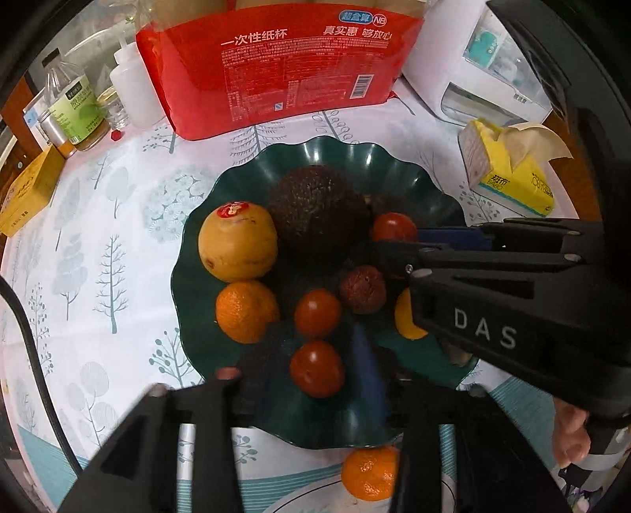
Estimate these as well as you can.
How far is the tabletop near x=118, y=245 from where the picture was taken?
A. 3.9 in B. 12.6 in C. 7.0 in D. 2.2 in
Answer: C
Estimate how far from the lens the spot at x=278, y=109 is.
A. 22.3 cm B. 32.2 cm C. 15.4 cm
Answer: A
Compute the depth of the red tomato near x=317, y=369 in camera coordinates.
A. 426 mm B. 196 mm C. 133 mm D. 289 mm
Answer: C
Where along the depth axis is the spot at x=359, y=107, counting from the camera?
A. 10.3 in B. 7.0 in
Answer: A
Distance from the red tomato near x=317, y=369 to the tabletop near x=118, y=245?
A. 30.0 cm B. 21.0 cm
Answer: B
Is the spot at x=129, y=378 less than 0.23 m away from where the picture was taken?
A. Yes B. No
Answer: A
